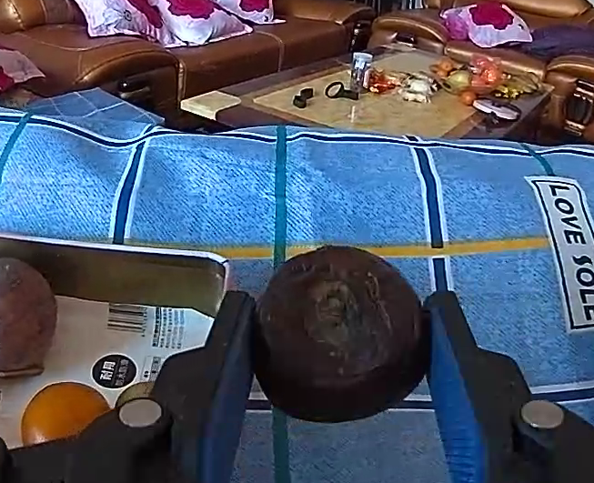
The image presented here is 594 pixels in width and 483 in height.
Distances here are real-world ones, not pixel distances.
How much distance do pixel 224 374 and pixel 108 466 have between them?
0.092 ft

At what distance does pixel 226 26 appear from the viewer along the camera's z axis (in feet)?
7.91

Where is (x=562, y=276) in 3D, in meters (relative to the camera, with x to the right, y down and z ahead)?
(0.132, 0.021, 0.258)

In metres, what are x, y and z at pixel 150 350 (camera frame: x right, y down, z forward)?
(-0.064, 0.049, 0.238)

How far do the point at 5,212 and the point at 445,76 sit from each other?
5.742 ft

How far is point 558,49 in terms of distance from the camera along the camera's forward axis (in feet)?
9.31

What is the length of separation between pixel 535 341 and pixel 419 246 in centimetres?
7.4

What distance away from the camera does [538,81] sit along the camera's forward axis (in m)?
2.13

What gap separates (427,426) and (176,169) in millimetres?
178

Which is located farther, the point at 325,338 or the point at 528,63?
the point at 528,63

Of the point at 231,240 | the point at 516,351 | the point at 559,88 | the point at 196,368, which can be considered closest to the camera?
the point at 196,368

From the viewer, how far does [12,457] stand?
0.07 m

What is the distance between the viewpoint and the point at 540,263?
262mm

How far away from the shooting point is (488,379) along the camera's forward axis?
87mm

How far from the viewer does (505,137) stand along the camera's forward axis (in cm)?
153.7

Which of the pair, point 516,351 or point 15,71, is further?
point 15,71

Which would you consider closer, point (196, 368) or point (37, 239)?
point (196, 368)

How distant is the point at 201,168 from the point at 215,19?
231.0 centimetres

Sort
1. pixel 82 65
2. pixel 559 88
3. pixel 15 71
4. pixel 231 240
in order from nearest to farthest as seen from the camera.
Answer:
pixel 231 240, pixel 15 71, pixel 82 65, pixel 559 88

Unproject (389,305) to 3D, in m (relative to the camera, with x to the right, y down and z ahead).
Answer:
(0.018, 0.013, 0.111)

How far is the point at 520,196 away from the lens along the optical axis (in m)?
0.28

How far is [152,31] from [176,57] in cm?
19.4

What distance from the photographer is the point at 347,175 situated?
0.29 m
